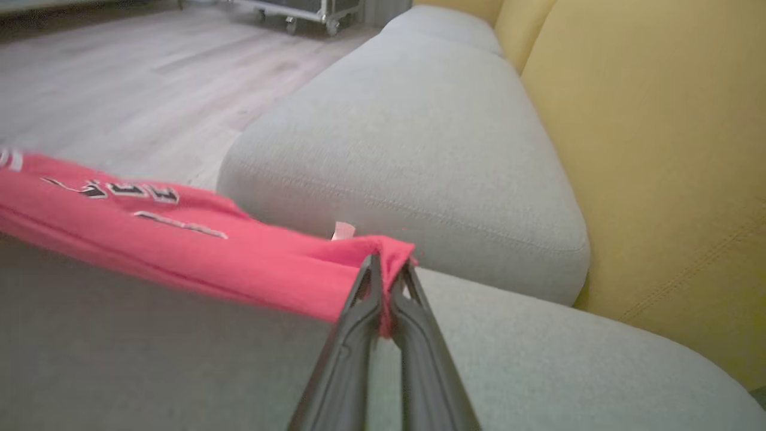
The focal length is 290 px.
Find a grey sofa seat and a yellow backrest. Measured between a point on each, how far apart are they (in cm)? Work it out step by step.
Grey sofa seat: at (403, 150), depth ≈ 42.5 cm
Yellow backrest: at (644, 75), depth ≈ 44.0 cm
Difference in the image plane ≈ 40.1 cm
Depth difference = 44.0 − 42.5 = 1.5 cm
Distance = √(difference in the image plane² + depth difference²) = √(40.1² + 1.5²) = 40.1 cm
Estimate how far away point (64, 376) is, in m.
0.144
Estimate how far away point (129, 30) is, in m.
1.653
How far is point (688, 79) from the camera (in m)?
0.357
